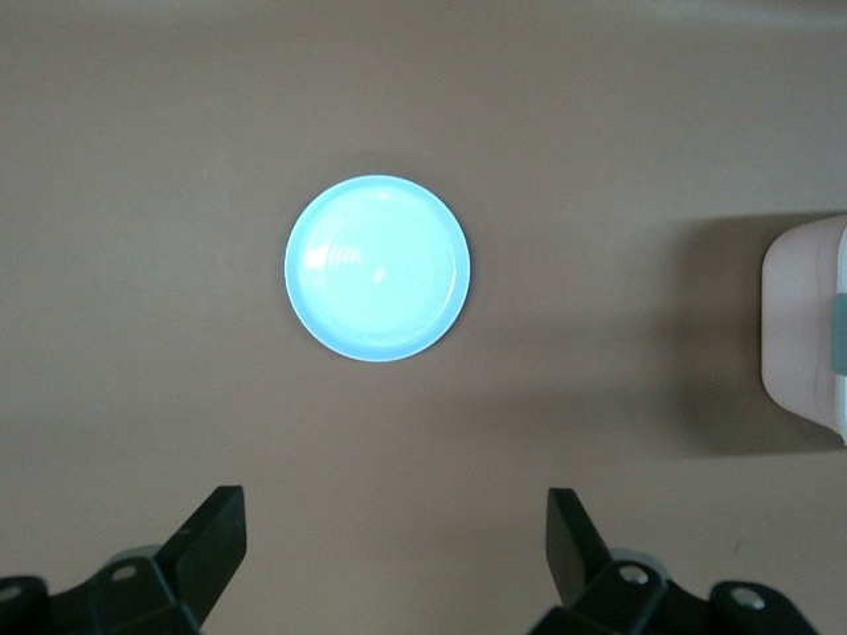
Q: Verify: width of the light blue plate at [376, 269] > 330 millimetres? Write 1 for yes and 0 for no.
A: 0
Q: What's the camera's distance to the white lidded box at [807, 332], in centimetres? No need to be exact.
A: Roughly 46 centimetres.
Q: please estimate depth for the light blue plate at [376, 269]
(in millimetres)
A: Roughly 527 millimetres.
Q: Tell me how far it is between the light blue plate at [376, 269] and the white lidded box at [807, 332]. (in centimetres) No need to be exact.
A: Roughly 41 centimetres.
